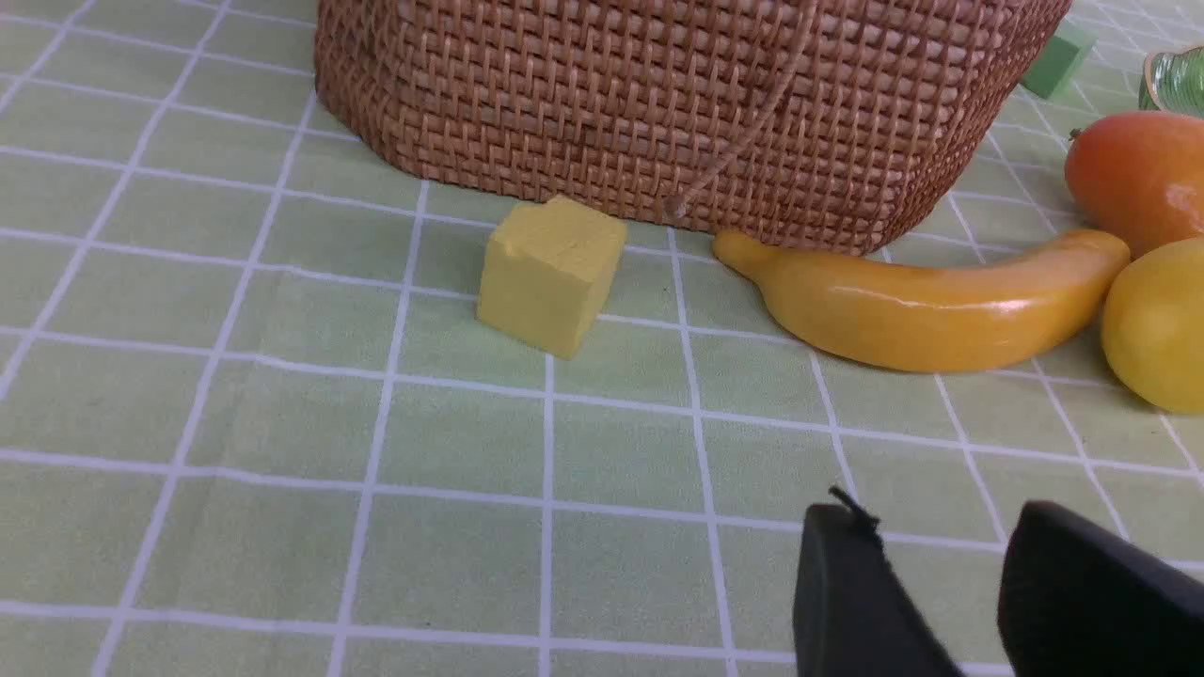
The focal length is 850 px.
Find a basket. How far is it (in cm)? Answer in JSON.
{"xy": [771, 118], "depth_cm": 28.1}
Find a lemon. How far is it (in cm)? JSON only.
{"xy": [1155, 294], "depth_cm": 30.0}
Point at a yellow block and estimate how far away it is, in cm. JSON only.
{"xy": [553, 250], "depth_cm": 25.0}
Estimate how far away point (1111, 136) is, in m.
0.387
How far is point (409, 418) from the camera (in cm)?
24.0
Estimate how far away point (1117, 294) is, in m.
0.311
